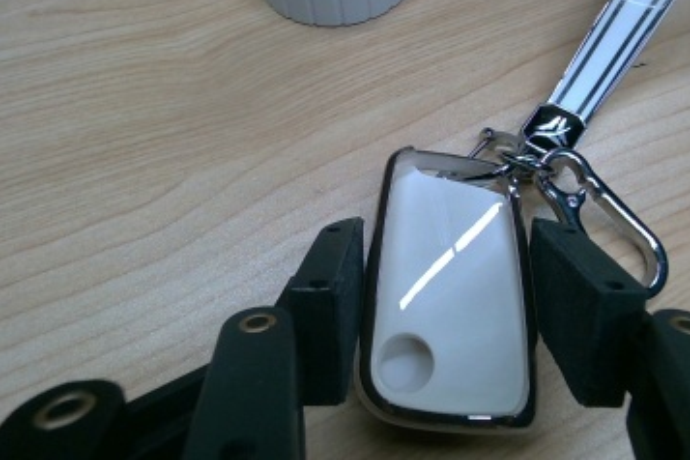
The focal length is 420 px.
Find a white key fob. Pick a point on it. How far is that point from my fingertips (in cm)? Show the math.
Where the fingertips would meet: at (444, 252), depth ~ 11.2 cm
White key fob: at (447, 331), depth ~ 8.1 cm
Ahead = object depth - fingertip depth = 8.1 - 11.2 = -3.1 cm
Right of the fingertips ~ -0.2 cm
Down from the fingertips ~ 1.4 cm
Total distance = sqrt(ahead**2 + right**2 + down**2) = sqrt((-3.1)**2 + (-0.2)**2 + 1.4**2) = 3.4 cm
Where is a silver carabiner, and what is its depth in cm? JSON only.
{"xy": [621, 221], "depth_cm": 11.7}
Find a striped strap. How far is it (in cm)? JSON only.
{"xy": [615, 49], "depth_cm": 13.1}
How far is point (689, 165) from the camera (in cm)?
12.7
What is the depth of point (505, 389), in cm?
7.7
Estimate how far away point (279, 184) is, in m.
0.12
